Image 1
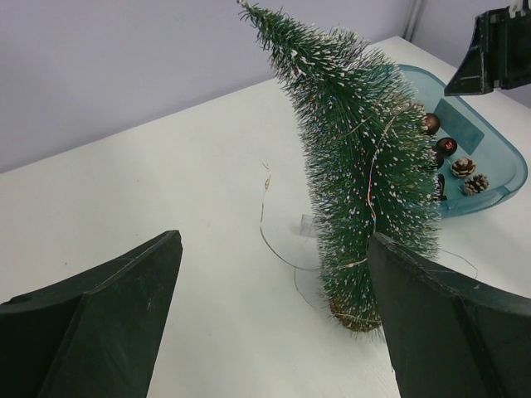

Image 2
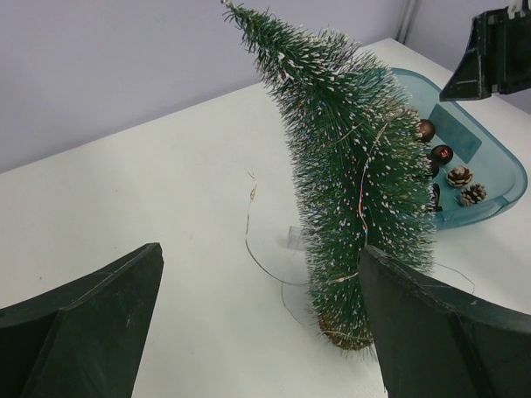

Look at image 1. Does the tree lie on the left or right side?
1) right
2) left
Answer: 1)
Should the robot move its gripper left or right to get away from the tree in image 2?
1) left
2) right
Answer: 1)
